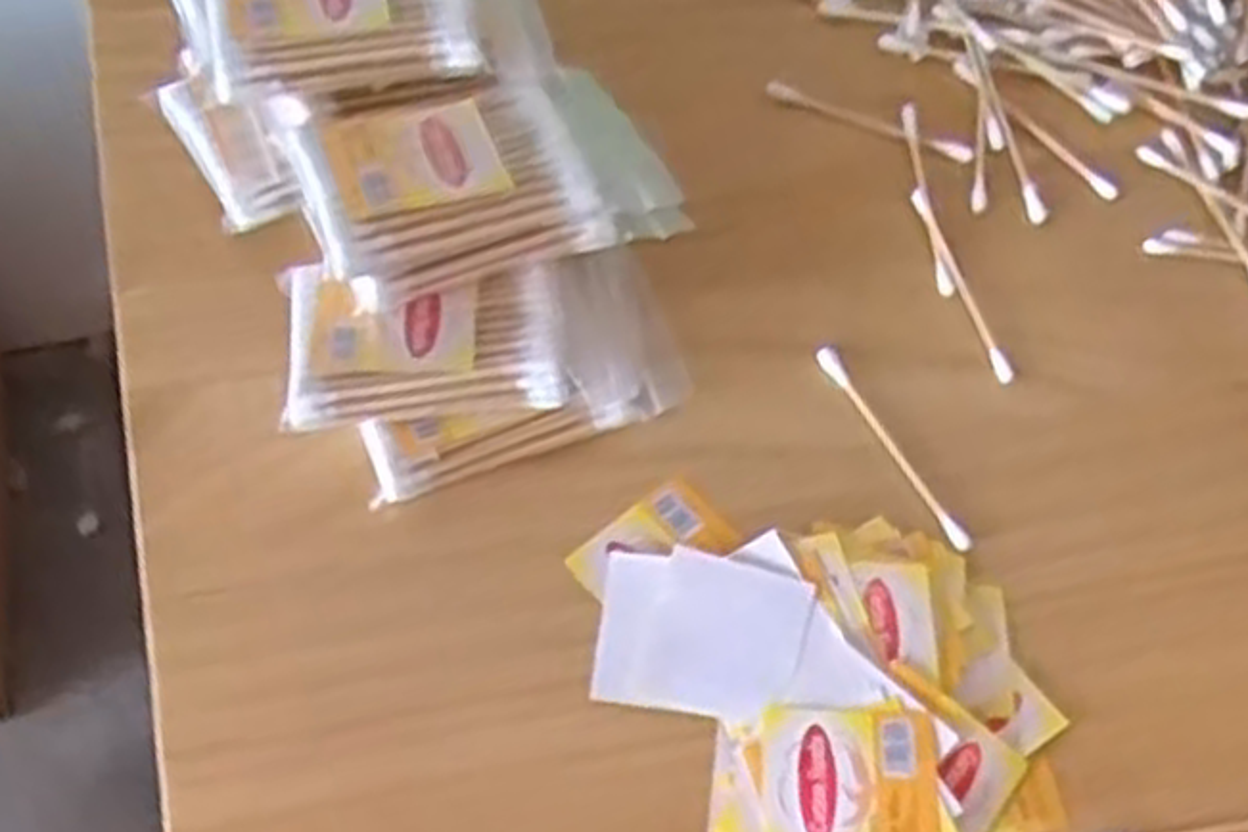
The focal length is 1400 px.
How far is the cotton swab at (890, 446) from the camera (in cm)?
39.9
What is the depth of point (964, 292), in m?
0.426
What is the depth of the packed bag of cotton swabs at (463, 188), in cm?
37.8
